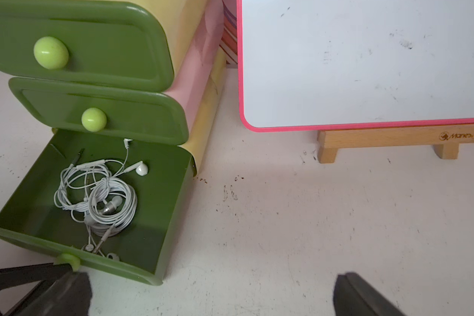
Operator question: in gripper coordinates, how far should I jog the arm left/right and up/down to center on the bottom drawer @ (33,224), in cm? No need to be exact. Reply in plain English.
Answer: To line the gripper up with the bottom drawer @ (33,224) in its own frame, it should move 23 cm left and 14 cm down.
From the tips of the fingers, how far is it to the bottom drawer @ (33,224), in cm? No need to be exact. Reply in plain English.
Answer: The Euclidean distance from the gripper fingertips to the bottom drawer @ (33,224) is 33 cm.
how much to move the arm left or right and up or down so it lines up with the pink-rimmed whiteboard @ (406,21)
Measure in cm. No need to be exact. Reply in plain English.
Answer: You point straight at the pink-rimmed whiteboard after moving 20 cm right and 7 cm up.
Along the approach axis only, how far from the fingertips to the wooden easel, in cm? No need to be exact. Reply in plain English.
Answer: The fingertips would come level with the wooden easel after a forward move of 21 cm.
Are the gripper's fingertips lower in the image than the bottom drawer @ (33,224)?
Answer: Yes.
